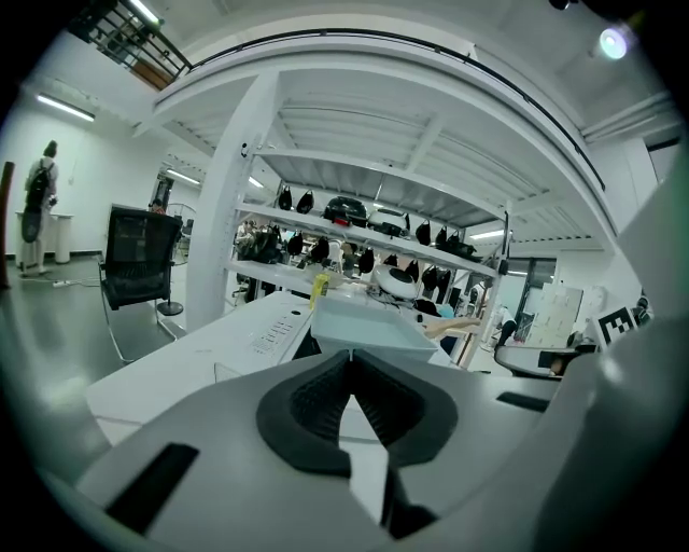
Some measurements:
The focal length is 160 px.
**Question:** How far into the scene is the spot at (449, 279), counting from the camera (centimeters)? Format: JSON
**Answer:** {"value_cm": 154.3}

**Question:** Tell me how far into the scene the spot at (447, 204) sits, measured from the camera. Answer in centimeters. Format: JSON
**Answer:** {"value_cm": 111.4}

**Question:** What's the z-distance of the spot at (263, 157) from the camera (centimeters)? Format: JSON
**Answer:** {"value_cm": 102.6}

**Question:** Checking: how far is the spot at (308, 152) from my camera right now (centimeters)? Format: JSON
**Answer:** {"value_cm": 93.7}

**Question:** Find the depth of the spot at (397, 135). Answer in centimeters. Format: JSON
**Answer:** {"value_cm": 167.3}

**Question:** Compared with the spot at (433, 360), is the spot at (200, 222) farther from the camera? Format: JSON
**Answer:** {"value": true}

